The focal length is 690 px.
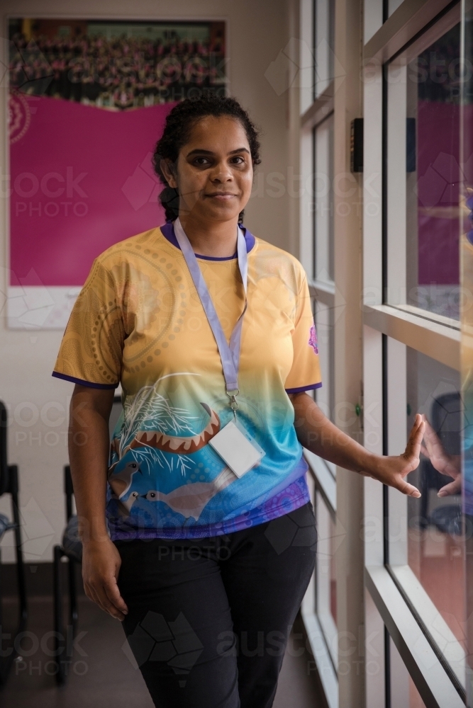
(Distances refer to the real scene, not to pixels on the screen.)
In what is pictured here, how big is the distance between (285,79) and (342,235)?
167 cm

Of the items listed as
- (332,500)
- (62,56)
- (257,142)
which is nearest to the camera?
(257,142)

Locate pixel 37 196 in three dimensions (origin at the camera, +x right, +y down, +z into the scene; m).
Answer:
(-0.94, -0.75, 3.28)

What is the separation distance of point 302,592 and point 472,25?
3.42 feet

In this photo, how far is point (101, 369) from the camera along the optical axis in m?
1.31

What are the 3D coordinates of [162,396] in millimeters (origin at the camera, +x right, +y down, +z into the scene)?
(-136, 79, 1275)

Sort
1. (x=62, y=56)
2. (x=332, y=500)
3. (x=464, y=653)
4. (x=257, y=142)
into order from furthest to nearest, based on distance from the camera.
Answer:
1. (x=62, y=56)
2. (x=332, y=500)
3. (x=257, y=142)
4. (x=464, y=653)

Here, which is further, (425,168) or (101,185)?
(101,185)

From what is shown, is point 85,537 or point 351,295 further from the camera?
point 351,295

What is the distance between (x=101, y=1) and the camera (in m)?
3.21

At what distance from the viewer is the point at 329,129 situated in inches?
96.6

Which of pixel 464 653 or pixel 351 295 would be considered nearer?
pixel 464 653

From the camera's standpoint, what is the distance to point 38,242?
331 centimetres

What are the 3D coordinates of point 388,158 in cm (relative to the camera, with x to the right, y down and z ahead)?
(37, -48, 168)

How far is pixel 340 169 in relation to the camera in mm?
1797

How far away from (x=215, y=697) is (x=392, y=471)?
510 mm

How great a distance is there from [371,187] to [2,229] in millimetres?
2160

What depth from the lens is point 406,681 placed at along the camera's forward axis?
67.1 inches

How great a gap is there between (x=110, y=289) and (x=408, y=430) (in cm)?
79

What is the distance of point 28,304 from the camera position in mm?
3320

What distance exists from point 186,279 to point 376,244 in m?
0.59

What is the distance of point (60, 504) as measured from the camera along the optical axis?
11.2 ft

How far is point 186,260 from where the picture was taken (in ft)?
4.45
